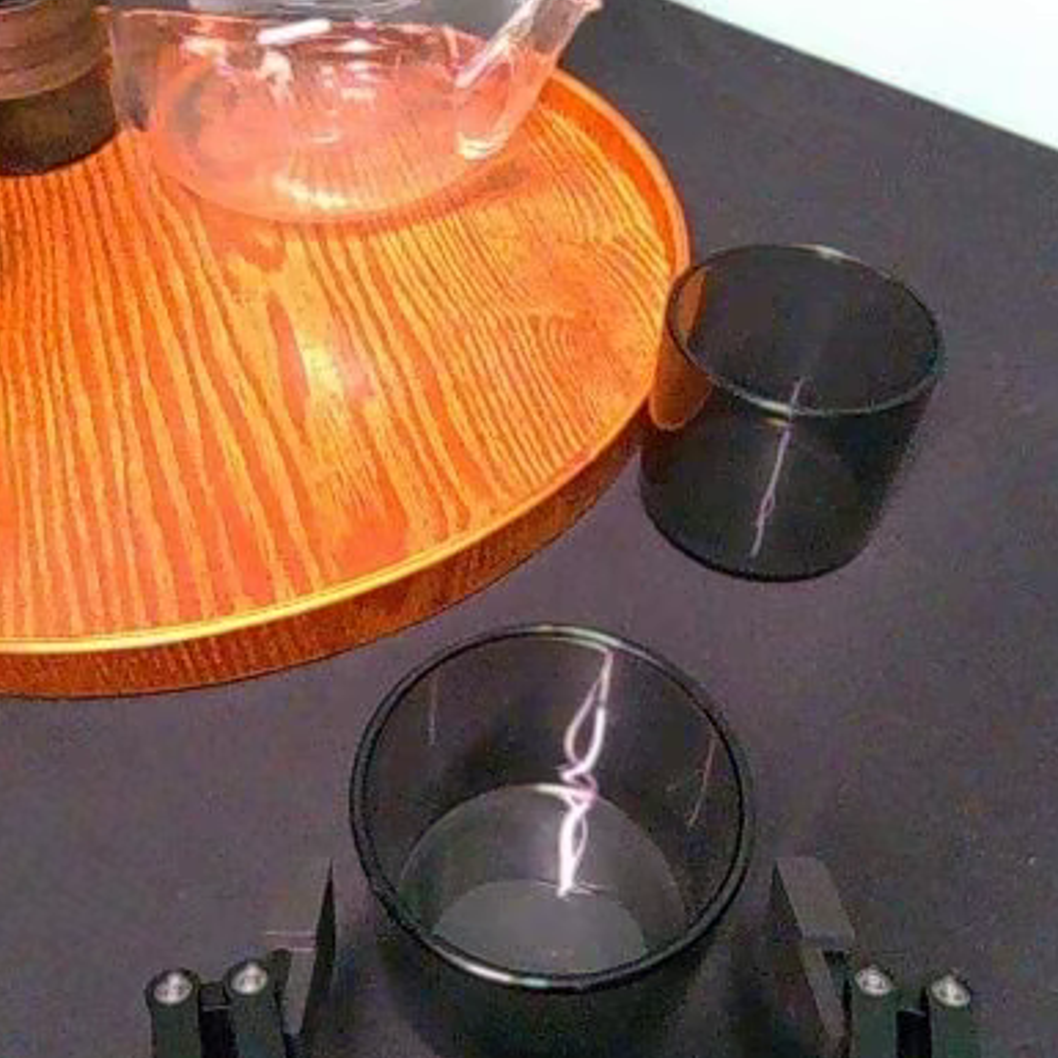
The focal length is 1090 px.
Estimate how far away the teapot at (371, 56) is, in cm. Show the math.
Real span: about 14.3 cm
Edges: (116, 56), (559, 56)
Span in pixels = 559 - 116 = 443 px
Depth = focal length * real span / span in pixels = 1090 * 14.3 / 443 = 35.2 cm
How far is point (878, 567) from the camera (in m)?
0.278
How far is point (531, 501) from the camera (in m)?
0.265
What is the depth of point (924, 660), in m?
0.259
